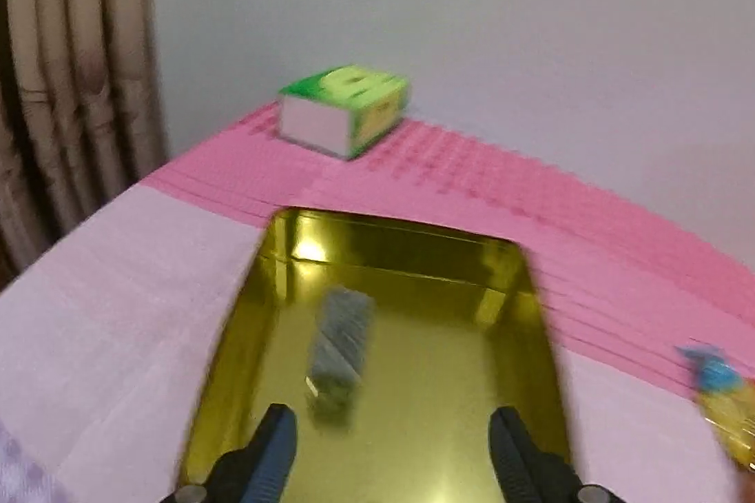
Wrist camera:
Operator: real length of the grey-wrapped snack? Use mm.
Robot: It's about 79 millimeters long.
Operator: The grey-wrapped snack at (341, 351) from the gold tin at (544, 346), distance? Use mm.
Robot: ~115 millimeters
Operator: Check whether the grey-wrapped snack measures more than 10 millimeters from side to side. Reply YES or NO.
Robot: YES
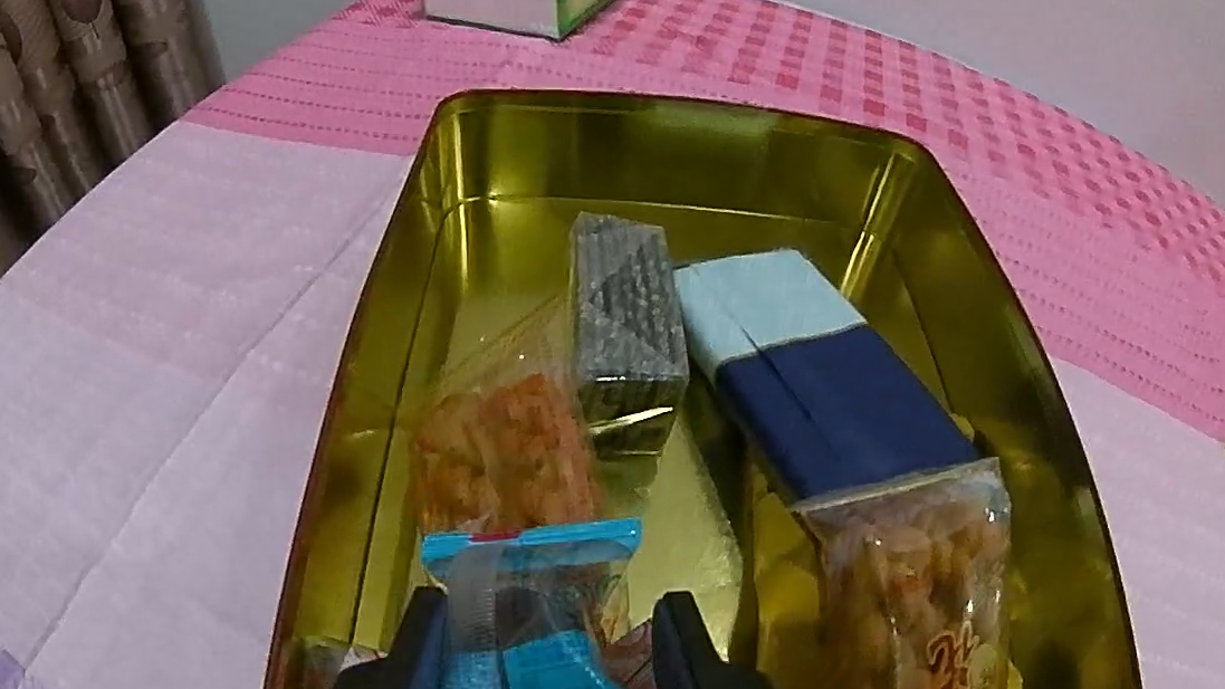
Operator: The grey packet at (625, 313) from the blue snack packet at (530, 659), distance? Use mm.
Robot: ~93 millimeters
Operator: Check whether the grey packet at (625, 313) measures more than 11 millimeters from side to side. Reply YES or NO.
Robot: YES
